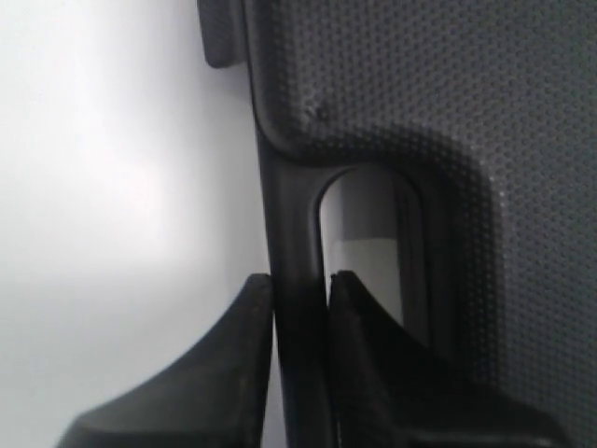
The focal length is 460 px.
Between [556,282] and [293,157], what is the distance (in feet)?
0.206

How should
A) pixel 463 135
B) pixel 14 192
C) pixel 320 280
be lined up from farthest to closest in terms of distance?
pixel 14 192, pixel 320 280, pixel 463 135

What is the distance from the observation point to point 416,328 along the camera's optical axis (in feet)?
0.413

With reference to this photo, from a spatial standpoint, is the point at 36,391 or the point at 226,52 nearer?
the point at 226,52

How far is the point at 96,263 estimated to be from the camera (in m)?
0.148

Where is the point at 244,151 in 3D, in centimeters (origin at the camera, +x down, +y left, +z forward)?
(-1.6, 1.7, 14.7)

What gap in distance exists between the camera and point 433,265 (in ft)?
0.367

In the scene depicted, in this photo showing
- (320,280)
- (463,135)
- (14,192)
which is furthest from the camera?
(14,192)

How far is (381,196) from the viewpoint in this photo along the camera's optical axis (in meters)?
0.153

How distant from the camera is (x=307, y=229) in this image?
11.4 cm

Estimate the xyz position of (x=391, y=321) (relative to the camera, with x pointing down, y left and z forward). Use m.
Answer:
(0.023, -0.019, 0.091)

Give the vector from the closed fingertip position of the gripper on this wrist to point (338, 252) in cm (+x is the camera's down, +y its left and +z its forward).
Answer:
(-1.5, -1.2, 3.4)

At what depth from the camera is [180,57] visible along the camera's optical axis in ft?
0.464

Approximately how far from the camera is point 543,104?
0.315 feet

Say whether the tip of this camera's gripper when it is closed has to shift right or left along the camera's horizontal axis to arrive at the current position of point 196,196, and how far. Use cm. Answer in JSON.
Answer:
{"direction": "left", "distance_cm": 3.4}

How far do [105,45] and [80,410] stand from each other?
0.118 meters

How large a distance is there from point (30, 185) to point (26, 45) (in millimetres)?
42

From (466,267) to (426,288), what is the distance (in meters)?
0.014

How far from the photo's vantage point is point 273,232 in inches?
4.53

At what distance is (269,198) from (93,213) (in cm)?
6.5

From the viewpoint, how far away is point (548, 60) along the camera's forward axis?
0.312 ft

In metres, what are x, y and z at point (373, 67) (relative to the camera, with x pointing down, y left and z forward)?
(-0.027, -0.015, 0.093)

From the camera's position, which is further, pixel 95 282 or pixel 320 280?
pixel 95 282

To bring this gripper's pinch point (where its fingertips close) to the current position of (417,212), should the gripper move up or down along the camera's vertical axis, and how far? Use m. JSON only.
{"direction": "up", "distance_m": 0.030}

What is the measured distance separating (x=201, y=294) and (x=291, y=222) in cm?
5.5

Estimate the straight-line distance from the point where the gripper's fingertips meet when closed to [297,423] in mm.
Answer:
25
